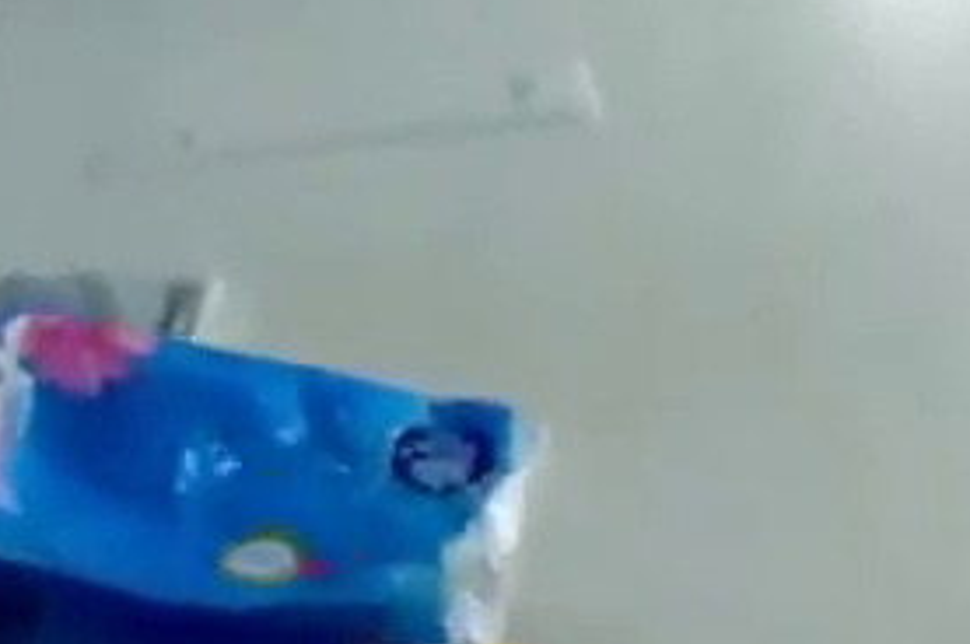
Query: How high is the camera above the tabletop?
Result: It's 22.3 centimeters up.
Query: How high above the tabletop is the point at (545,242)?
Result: Its height is 0.0 centimeters.
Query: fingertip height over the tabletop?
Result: The tips are 9.0 centimeters up.
